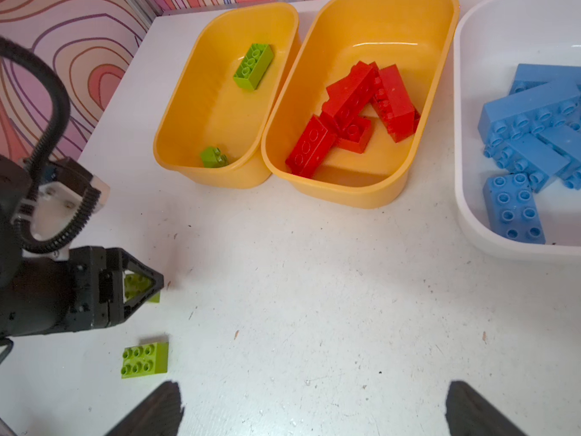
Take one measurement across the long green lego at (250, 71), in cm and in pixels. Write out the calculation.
Real size ≈ 7.7 cm
Edges: (241, 88), (266, 43)
Size in pixels = √((266 − 241)² + (88 − 43)²) = 51 px
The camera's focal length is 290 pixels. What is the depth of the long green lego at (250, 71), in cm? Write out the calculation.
Depth = focal length × real size / size in pixels = 290 × 7.7 / 51 = 43.8 cm
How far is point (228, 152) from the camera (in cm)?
41.5
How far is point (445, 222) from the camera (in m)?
0.289
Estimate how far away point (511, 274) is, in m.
0.256
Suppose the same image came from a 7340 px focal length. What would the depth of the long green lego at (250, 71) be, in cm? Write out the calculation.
Depth = focal length × real size / size in pixels = 7340 × 7.7 / 51 = 1108.2 cm
